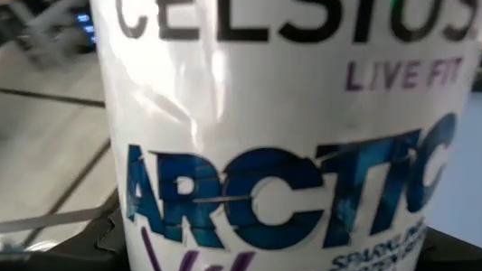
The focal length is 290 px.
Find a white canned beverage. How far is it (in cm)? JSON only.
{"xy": [287, 81], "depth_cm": 4.1}
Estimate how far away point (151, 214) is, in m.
0.05
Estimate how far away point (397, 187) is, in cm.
4.8
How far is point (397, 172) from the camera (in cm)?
4.7
